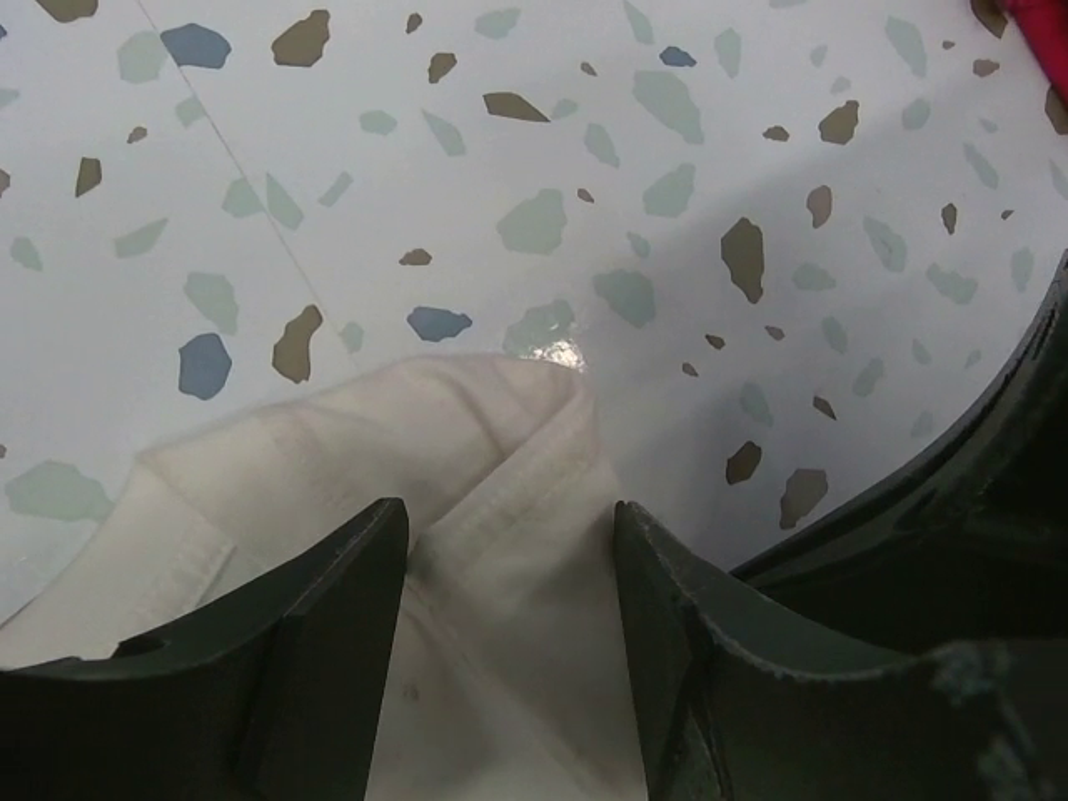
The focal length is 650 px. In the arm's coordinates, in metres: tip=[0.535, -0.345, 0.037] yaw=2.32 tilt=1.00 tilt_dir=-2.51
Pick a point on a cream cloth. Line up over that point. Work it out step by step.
Cream cloth: at (484, 501)
Going straight down, the gripper lands at: (508, 513)
Gap right in the image ~ -0.006 m
Gap up in the image ~ 0.003 m
Image right, in the arm's axes = (cos(yaw), sin(yaw)) = (cos(2.32), sin(2.32)) = (-0.681, 0.732)
Image up, in the arm's axes = (-sin(yaw), cos(yaw)) = (-0.732, -0.681)
Move = gap right * image right + gap up * image up = -0.006 * (-0.681, 0.732) + 0.003 * (-0.732, -0.681) = (0.002, -0.006) m
New position = tip + move = (0.535, -0.345) + (0.002, -0.006) = (0.537, -0.351) m
Length of the move = sqrt(0.002**2 + (-0.006)**2) = 0.006 m
Lined up already (within 0.02 m)? 0.006 < 0.02, so yes
